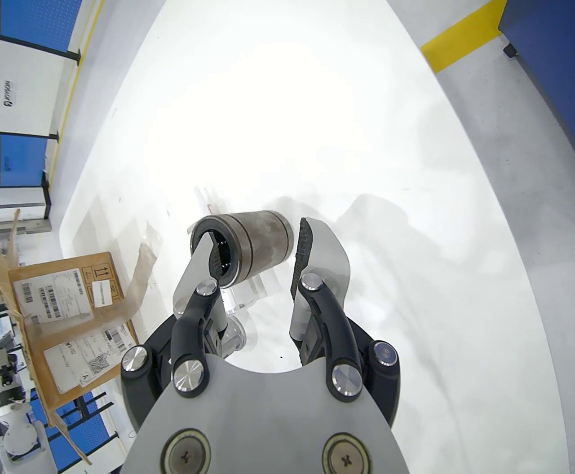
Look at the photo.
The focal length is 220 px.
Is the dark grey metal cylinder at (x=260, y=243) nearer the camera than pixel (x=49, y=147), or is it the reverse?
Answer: the dark grey metal cylinder at (x=260, y=243)
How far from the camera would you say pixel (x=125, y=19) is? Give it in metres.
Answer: 1.564 metres
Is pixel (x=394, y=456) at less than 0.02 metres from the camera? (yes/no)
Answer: no
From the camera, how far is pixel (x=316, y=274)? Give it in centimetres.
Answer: 9.1 centimetres
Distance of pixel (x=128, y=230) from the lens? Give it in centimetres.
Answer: 37.6 centimetres
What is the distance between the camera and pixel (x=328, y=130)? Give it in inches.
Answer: 6.3 inches
